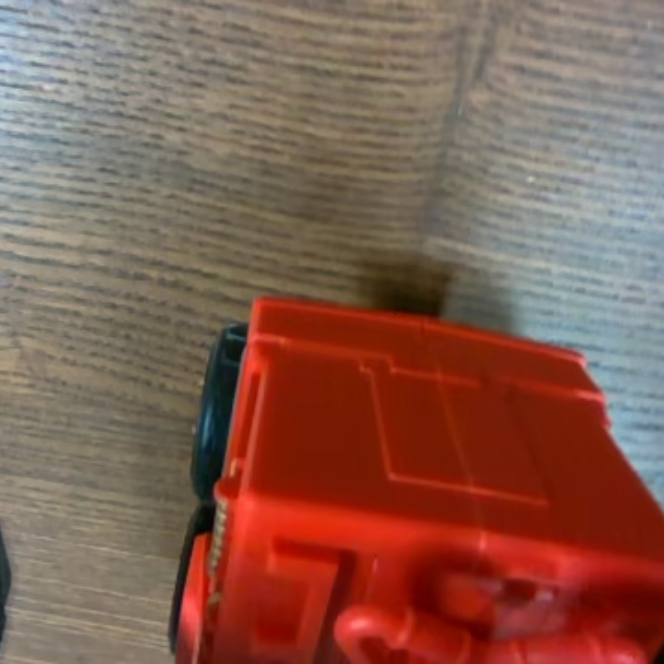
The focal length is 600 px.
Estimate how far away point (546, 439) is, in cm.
6.9
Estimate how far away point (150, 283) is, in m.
0.117
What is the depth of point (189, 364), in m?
0.124
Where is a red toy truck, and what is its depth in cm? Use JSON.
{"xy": [421, 498], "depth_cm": 5.7}
